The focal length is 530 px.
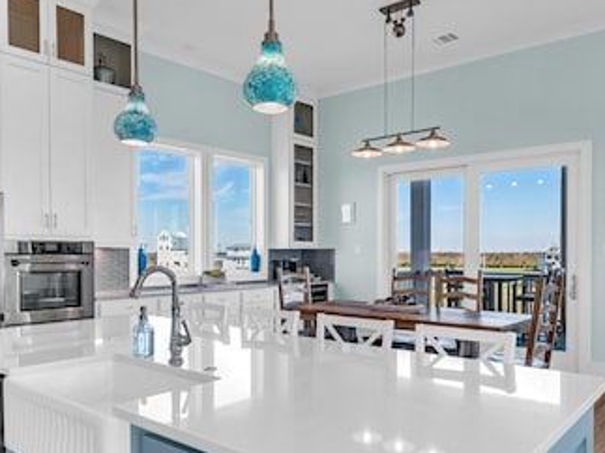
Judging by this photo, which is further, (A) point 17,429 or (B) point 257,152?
(B) point 257,152

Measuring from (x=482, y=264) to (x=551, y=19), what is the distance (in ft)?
7.73

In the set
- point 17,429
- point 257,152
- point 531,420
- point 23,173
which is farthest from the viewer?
point 257,152

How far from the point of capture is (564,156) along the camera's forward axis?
16.4ft

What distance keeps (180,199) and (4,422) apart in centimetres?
395

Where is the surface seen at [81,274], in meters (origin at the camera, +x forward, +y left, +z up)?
(4.10, 1.70, -0.38)

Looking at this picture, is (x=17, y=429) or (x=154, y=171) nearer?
(x=17, y=429)

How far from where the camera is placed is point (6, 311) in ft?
12.0

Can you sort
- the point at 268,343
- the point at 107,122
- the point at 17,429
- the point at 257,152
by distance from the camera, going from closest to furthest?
the point at 17,429 → the point at 268,343 → the point at 107,122 → the point at 257,152

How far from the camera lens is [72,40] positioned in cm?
421

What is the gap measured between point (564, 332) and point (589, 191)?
1.33m

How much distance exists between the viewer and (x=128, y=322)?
9.42ft

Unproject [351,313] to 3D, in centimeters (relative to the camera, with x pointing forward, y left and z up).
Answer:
(384, -36, -65)

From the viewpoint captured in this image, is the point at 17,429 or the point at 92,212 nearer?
the point at 17,429

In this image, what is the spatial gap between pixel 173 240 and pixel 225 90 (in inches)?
70.8

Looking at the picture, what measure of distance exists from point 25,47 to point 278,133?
3.05 m

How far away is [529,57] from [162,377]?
484 centimetres

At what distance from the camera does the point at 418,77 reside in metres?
6.01

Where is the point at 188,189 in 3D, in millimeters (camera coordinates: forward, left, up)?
(5639, 1200, 367)

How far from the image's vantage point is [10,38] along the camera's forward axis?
3825 mm

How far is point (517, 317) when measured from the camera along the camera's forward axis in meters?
3.69

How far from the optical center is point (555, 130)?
5.01m

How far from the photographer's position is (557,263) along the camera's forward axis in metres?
5.01
